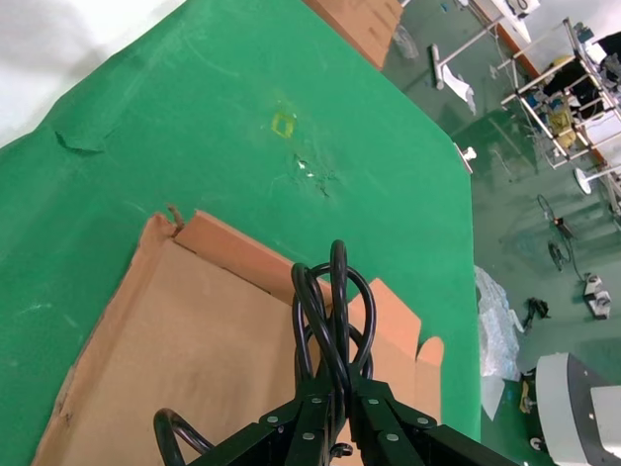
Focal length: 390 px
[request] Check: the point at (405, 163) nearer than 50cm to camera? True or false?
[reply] False
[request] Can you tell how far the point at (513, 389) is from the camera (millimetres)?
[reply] About 1957mm
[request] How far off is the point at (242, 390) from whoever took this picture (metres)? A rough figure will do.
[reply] About 0.36m
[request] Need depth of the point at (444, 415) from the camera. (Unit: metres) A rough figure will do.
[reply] About 0.51m
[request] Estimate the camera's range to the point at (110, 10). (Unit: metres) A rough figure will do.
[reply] About 0.43m
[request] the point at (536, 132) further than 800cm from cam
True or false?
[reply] False
